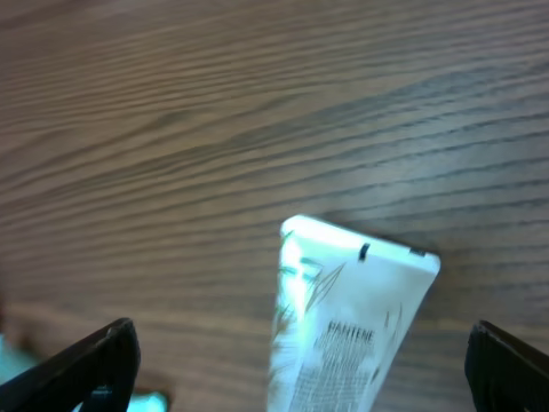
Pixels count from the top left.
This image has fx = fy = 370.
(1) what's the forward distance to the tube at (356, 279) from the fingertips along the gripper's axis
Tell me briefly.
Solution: About 5.9 centimeters.
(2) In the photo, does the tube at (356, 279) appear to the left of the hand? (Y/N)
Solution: N
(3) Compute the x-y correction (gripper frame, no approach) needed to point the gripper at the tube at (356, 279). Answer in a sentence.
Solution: It's 2.3 centimeters right and 2.4 centimeters down in the gripper's frame.
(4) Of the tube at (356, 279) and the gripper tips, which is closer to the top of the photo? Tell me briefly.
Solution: The tube at (356, 279) is nearer the top of the photo than the gripper tips.
